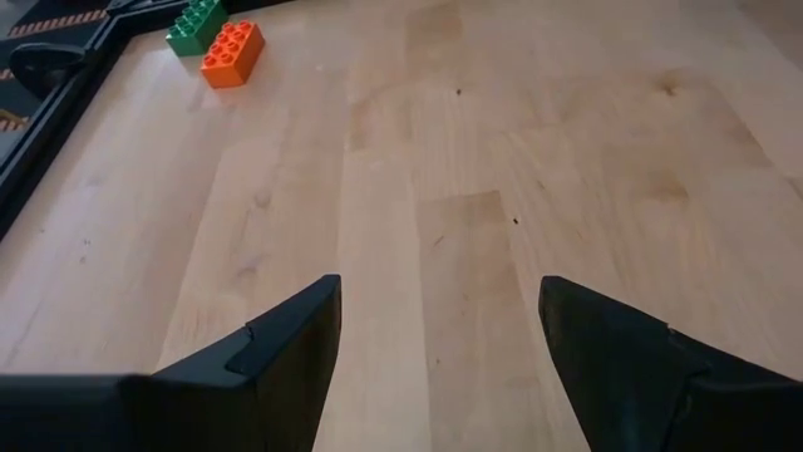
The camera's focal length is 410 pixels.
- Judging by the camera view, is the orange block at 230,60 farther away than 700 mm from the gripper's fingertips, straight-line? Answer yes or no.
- No.
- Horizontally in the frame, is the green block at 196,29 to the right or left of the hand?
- Left.
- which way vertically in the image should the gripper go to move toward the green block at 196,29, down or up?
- Up.
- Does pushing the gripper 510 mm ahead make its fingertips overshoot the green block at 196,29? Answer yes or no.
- Yes.
